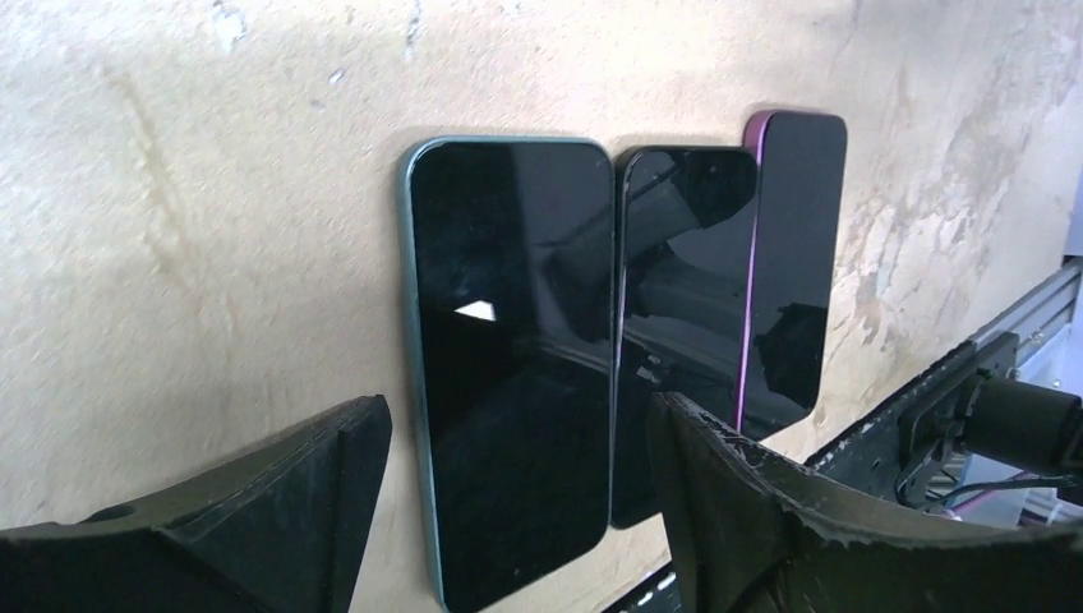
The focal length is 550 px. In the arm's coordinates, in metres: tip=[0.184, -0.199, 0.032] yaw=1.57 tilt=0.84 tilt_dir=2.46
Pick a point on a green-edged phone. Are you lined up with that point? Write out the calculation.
Green-edged phone: pixel (511, 358)
Going straight down, the gripper lands at: (488, 385)
Error right in the image ~ 0.007 m
Error up in the image ~ 0.007 m
Image right, in the arm's axes = (cos(yaw), sin(yaw)) = (cos(1.57), sin(1.57)) = (0.001, 1.000)
Image up, in the arm's axes = (-sin(yaw), cos(yaw)) = (-1.000, 0.001)
Move = error right * image right + error up * image up = 0.007 * (0.001, 1.000) + 0.007 * (-1.000, 0.001) = (-0.007, 0.007) m
Target = tip + move = (0.184, -0.199) + (-0.007, 0.007) = (0.177, -0.192) m
Distance to move = sqrt((-0.007)**2 + 0.007**2) = 0.010 m
Lined up (within 0.02 m)? 0.010 < 0.02, so yes
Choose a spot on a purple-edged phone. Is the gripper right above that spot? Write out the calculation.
Purple-edged phone: pixel (792, 267)
Going straight down, the gripper lands at: (488, 385)
Error right in the image ~ 0.154 m
Error up in the image ~ 0.024 m
Image right, in the arm's axes = (cos(yaw), sin(yaw)) = (cos(1.57), sin(1.57)) = (0.001, 1.000)
Image up, in the arm's axes = (-sin(yaw), cos(yaw)) = (-1.000, 0.001)
Move = error right * image right + error up * image up = 0.154 * (0.001, 1.000) + 0.024 * (-1.000, 0.001) = (-0.024, 0.154) m
Target = tip + move = (0.184, -0.199) + (-0.024, 0.154) = (0.160, -0.045) m
Distance to move = sqrt((-0.024)**2 + 0.154**2) = 0.156 m
Lined up (within 0.02 m)? 0.156 >= 0.02, so no
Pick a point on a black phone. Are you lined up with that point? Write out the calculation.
Black phone: pixel (676, 319)
Going straight down, the gripper lands at: (488, 385)
Error right in the image ~ 0.079 m
Error up in the image ~ 0.010 m
Image right, in the arm's axes = (cos(yaw), sin(yaw)) = (cos(1.57), sin(1.57)) = (0.001, 1.000)
Image up, in the arm's axes = (-sin(yaw), cos(yaw)) = (-1.000, 0.001)
Move = error right * image right + error up * image up = 0.079 * (0.001, 1.000) + 0.010 * (-1.000, 0.001) = (-0.010, 0.079) m
Target = tip + move = (0.184, -0.199) + (-0.010, 0.079) = (0.174, -0.120) m
Distance to move = sqrt((-0.010)**2 + 0.079**2) = 0.080 m
Lined up (within 0.02 m)? 0.080 >= 0.02, so no
